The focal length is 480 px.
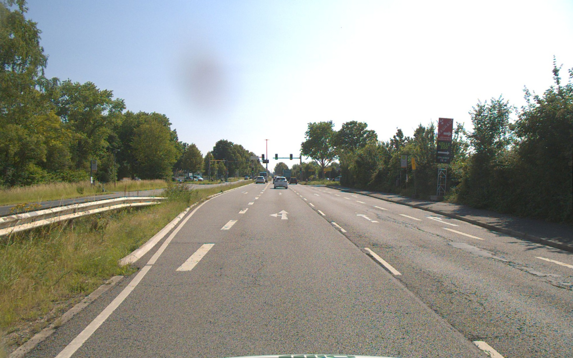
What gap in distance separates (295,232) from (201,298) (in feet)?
24.8

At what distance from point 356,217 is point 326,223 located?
277 cm

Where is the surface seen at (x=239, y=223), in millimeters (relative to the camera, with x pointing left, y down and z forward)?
(1727, 1502, 16201)

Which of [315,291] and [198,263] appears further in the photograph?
[198,263]

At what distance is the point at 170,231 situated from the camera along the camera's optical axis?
13517 mm

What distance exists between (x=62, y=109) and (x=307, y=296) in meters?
81.5

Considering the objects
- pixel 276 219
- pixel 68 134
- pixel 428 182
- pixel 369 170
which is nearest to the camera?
pixel 276 219

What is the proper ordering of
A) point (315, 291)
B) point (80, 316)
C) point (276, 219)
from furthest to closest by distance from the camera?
1. point (276, 219)
2. point (315, 291)
3. point (80, 316)

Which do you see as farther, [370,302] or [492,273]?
[492,273]

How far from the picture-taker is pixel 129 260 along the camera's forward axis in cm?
880

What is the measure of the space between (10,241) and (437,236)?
10338mm

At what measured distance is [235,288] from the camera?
713 cm

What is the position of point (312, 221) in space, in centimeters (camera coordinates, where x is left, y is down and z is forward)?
(-75, 152, 1687)

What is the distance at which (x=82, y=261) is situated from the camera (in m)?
8.20

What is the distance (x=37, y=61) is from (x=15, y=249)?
2995 centimetres

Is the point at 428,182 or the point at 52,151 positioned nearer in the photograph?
the point at 428,182

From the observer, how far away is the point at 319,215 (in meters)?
19.4

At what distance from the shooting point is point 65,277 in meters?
7.54

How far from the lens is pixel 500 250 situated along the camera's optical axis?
1137 centimetres

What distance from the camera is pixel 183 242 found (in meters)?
11.5

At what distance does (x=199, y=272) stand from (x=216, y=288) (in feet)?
4.02

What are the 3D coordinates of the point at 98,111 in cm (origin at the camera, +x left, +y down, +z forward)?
(3101, -989, 7764)

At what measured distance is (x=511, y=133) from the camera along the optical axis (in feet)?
68.4
